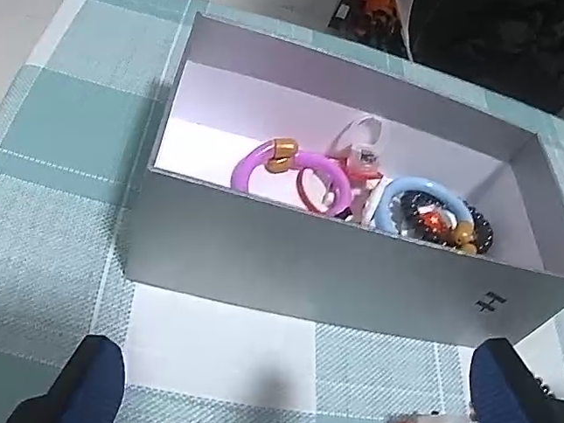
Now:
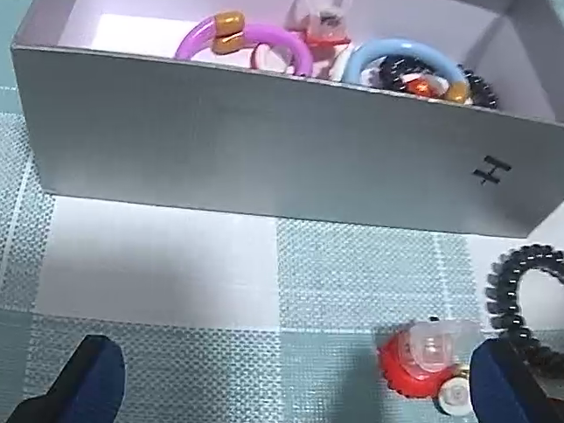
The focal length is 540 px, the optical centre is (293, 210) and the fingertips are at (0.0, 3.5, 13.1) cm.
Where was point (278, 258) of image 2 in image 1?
[316, 355]
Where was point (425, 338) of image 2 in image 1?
out of view
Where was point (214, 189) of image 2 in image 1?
[269, 294]
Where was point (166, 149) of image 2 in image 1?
[245, 263]
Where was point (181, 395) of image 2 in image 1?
out of view
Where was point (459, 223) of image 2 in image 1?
[455, 337]
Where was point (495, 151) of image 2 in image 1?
[494, 289]
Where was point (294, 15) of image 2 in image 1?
[336, 145]
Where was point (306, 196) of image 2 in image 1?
[341, 308]
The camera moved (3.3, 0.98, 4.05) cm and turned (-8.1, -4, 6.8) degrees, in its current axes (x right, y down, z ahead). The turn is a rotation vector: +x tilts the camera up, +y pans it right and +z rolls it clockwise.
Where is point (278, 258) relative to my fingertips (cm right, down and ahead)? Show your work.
Same point in image 1: (316, 355)
Lens distortion: small
Without the rotation = (316, 355) rotated by (8.1, 4, -6.8) degrees = (365, 271)
Parallax in x = 365 − 278 = 87 px
Pixels from centre = 365 − 293 = 72 px
Depth = (focal length × move right − pixels from centre × move ahead) / parallax = (540 × 3.3 − 72 × 4.05) / 87 = (1782 − 291.6) / 87 = 1490.4 / 87 = 17.1 cm
Right of the camera = (x − centre x) × depth / focal length = (278 − 293) × 17.1 / 540 = -0.5 cm
Down from the camera = (y − centre y) × depth / focal length = (258 − 210) × 17.1 / 540 = 1.5 cm
From the fingertips = (right, down, depth) − fingertips = (-0.5, 1.5, 17.1) − (0.0, 3.5, 13.1) = (-0.5, -2.0, 4.0) cm
Between the fingers? no
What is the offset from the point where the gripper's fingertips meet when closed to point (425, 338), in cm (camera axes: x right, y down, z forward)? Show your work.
Same point in image 1: out of view, so can't triangulate
Estimated depth ≈ 15.3 cm
Right of the camera ≈ 3.9 cm
Down from the camera ≈ 3.8 cm
From the fingertips = (right, down, depth) − fingertips = (3.9, 3.8, 15.3) − (0.0, 3.5, 13.1) = (3.9, 0.3, 2.2) cm
Between the fingers? no
